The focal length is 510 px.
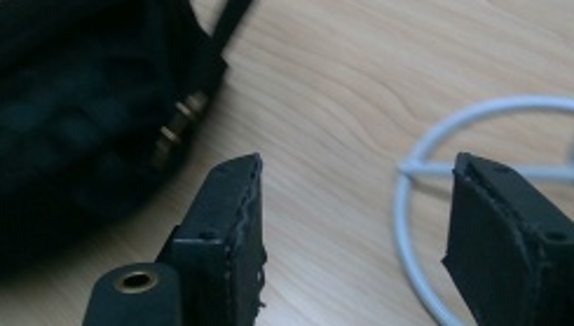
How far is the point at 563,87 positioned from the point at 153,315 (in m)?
0.246

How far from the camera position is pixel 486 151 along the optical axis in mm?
227

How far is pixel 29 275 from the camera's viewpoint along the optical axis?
21.9 cm

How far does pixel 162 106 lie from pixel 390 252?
0.371 ft

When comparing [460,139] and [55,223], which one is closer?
[55,223]

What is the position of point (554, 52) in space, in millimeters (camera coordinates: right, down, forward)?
(142, -59, 263)

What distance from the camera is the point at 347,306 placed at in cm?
19.1

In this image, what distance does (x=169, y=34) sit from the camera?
0.699ft

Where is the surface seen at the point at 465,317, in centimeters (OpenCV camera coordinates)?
(6.5, 5.6, 18.2)

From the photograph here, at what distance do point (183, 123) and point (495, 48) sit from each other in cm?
17.1

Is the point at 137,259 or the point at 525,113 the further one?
the point at 525,113

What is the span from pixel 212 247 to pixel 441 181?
0.551 feet

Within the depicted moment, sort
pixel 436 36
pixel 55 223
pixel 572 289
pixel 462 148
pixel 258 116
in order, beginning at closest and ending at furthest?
pixel 572 289
pixel 55 223
pixel 462 148
pixel 258 116
pixel 436 36

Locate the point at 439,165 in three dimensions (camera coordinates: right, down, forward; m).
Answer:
(0.067, 0.001, 0.219)

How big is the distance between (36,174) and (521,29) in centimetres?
25.2

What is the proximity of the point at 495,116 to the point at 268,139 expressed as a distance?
0.361 ft

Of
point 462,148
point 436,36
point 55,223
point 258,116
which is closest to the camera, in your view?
point 55,223

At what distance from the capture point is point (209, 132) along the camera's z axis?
0.845 ft

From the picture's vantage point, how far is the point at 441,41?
0.915 ft

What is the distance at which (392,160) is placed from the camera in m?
0.231

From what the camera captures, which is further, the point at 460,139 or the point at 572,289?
the point at 460,139

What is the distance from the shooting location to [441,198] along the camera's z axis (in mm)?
215

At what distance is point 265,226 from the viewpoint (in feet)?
0.716
